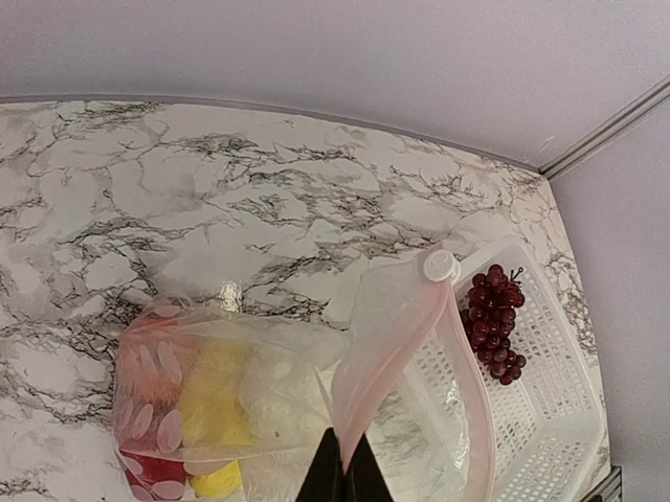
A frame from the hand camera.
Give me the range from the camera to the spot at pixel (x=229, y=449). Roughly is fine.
around 23 cm
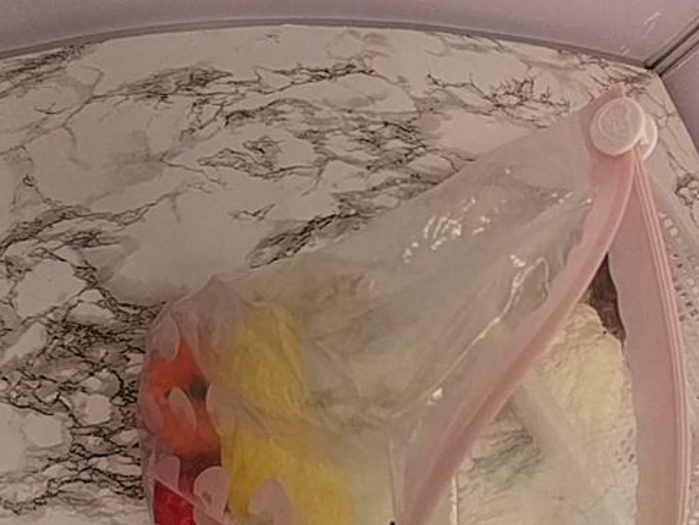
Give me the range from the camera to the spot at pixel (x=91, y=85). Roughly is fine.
around 39 cm
